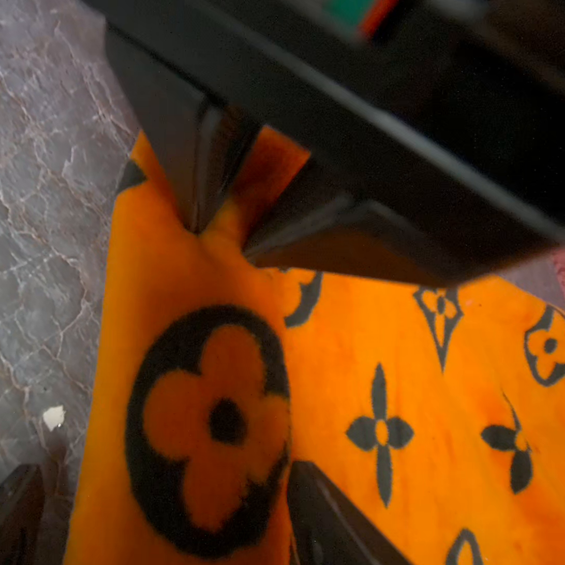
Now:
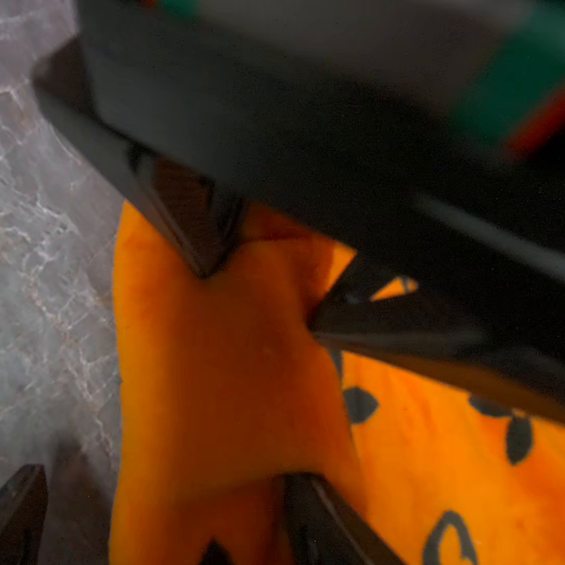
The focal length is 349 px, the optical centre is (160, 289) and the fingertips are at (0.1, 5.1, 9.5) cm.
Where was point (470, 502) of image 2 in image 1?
[480, 522]
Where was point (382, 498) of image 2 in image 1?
[415, 515]
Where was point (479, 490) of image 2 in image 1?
[488, 513]
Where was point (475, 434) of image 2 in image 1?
[486, 464]
